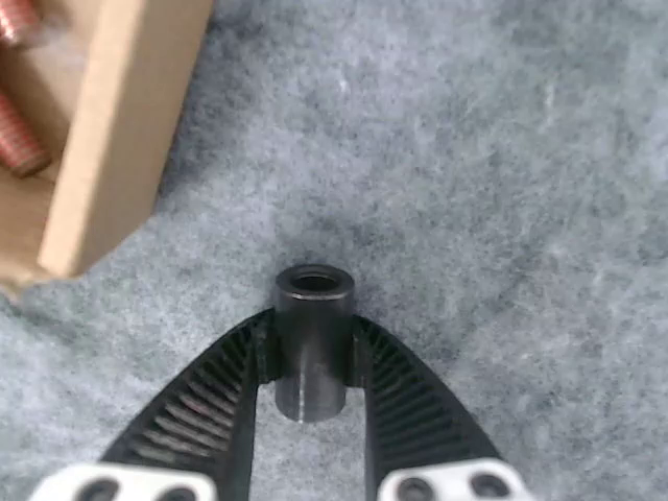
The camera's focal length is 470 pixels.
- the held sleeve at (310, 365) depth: 108 millimetres.
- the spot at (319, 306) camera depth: 102 millimetres.
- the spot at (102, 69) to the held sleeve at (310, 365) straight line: 71 millimetres.
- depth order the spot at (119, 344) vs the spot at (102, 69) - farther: The spot at (119, 344).
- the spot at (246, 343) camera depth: 107 millimetres.
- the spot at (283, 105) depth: 109 millimetres.
